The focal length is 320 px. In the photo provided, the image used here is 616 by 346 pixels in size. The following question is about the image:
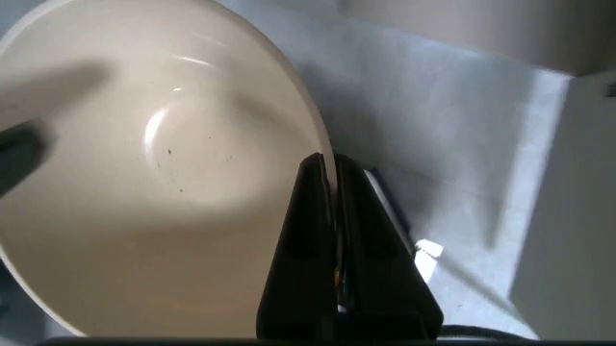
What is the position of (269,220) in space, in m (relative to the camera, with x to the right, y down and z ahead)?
(-0.018, 0.024, 0.159)

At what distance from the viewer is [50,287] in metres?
0.140

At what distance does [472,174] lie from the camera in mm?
667

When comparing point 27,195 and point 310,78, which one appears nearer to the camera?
point 27,195

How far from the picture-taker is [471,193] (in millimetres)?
673

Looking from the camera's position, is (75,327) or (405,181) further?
(405,181)

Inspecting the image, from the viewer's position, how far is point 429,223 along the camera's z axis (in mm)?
701

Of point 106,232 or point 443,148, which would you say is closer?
point 106,232

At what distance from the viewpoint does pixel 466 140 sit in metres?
0.660

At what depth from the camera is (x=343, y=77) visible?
69.0 centimetres

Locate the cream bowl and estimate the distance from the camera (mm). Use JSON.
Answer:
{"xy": [165, 173], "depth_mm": 180}

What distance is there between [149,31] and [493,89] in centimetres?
68.4

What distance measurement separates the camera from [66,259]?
0.149 metres

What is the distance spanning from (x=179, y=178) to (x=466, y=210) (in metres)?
0.656

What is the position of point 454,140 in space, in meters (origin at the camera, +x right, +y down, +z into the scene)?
(0.314, -0.067, 0.665)

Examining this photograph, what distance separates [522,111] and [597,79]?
182 millimetres

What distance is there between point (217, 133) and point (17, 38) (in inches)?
3.29

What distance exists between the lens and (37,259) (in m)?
0.141
